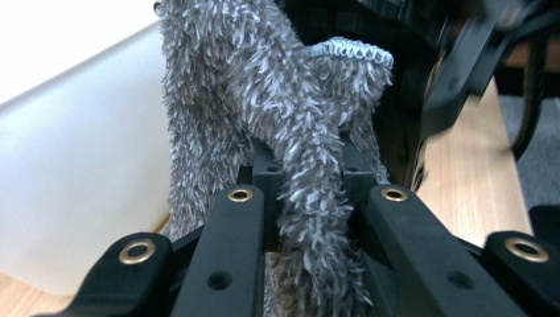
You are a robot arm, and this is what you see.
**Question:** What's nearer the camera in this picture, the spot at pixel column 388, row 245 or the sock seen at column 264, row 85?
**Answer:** the spot at pixel column 388, row 245

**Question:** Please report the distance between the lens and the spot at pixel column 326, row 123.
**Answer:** ~9.1 cm

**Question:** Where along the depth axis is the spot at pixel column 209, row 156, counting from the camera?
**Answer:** ~11.9 cm

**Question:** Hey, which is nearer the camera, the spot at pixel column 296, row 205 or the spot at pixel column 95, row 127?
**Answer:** the spot at pixel column 296, row 205

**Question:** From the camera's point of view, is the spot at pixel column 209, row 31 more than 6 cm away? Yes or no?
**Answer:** yes

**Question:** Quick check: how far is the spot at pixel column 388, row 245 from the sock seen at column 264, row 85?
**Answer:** ~6.0 cm

